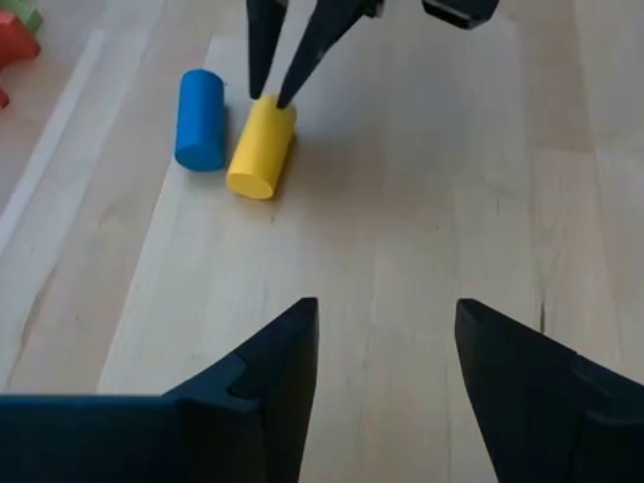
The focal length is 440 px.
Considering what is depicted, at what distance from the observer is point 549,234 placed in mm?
262

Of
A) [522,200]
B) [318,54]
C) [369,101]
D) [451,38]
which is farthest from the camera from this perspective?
[451,38]

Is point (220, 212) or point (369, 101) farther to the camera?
point (369, 101)

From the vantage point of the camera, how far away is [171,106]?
0.307m

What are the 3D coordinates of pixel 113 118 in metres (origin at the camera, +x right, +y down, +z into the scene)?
(-0.144, -0.085, 0.304)

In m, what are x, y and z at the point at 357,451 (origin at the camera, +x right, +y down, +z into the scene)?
(0.018, 0.106, 0.217)

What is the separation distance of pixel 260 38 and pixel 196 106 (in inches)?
2.71

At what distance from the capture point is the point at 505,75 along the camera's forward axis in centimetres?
31.4

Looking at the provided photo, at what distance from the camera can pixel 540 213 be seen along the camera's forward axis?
268mm

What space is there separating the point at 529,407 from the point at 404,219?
20.4cm

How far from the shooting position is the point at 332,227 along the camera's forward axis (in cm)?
26.7

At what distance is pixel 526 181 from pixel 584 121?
7.0 cm

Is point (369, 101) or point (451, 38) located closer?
point (369, 101)

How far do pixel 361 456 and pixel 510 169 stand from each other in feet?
0.651

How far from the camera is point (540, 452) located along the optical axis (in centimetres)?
6.7

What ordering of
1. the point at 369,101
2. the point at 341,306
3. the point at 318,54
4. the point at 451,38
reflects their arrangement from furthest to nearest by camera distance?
the point at 451,38 > the point at 369,101 > the point at 341,306 > the point at 318,54

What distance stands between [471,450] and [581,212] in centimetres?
16.1

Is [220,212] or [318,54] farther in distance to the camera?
[220,212]

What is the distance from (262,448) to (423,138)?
0.263 meters

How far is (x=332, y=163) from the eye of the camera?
0.286 m

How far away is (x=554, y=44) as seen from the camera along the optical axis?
326mm

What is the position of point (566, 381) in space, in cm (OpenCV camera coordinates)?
(3.6, 2.1, 6.3)

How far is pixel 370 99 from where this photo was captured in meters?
0.307
